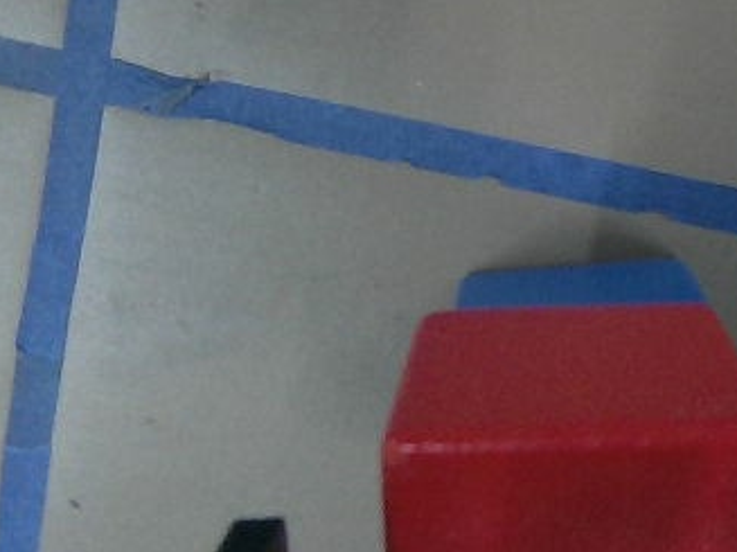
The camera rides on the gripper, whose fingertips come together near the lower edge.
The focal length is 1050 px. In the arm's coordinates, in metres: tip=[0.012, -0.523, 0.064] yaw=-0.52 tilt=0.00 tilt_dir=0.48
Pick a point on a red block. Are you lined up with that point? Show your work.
Red block: at (587, 456)
Going straight down, the gripper lands at: (600, 534)
Gap right in the image ≈ -0.004 m
Gap up in the image ≈ 0.024 m
Image right, in the arm's axes = (cos(yaw), sin(yaw)) = (cos(-0.52), sin(-0.52)) = (0.868, -0.497)
Image up, in the arm's axes = (-sin(yaw), cos(yaw)) = (0.497, 0.868)
Move = gap right * image right + gap up * image up = -0.004 * (0.868, -0.497) + 0.024 * (0.497, 0.868) = (0.008, 0.023) m
New position = tip + move = (0.012, -0.523) + (0.008, 0.023) = (0.020, -0.500) m
Length of the move = sqrt(0.008^2 + 0.023^2) = 0.024 m
Lined up (within 0.02 m)? 0.024 >= 0.02, so no
